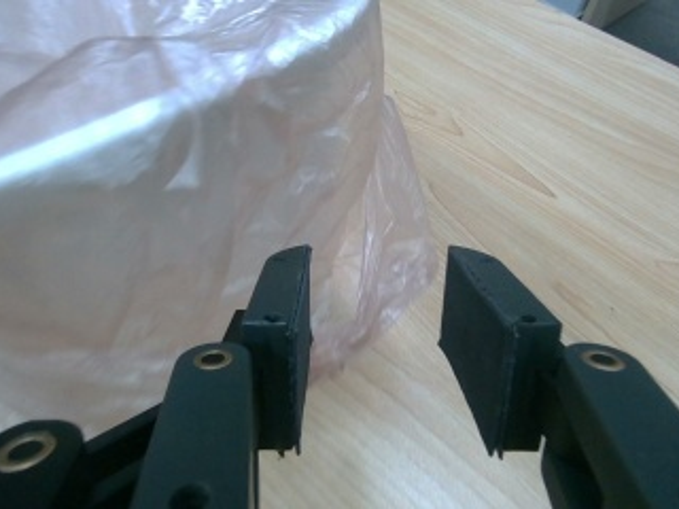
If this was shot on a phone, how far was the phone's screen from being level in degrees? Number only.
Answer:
34
